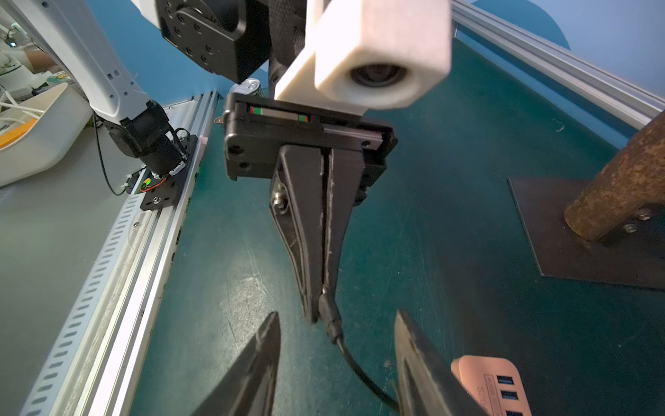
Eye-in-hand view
Operator: Guess how far the point at [150, 245] is from the lens.
[A] 40.0 cm
[B] 12.3 cm
[C] 22.2 cm
Robot: A
Operator: Guess how far the point at [85, 191] is from the lens.
[A] 90.0 cm
[B] 52.3 cm
[C] 30.4 cm
Robot: B
Operator: Guess how far the point at [257, 99] is from the lens.
[A] 11.9 cm
[B] 2.8 cm
[C] 5.8 cm
[D] 24.5 cm
Robot: A
Operator: Guess how far the point at [223, 274] is from the lens.
[A] 73.1 cm
[B] 34.5 cm
Robot: B
Operator: Guess how far the point at [505, 214] is from the lens.
[A] 79.6 cm
[B] 51.5 cm
[C] 33.3 cm
Robot: C
